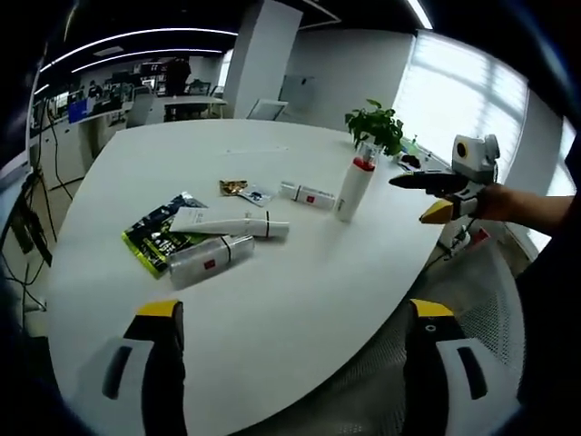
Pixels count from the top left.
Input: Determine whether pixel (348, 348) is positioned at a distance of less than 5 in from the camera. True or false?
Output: false
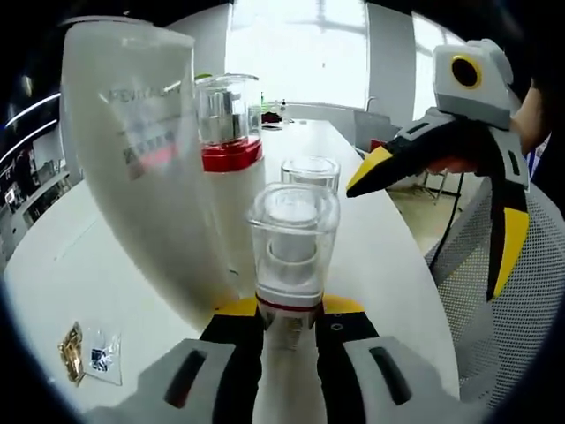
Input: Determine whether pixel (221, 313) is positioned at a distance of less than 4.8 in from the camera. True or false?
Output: true
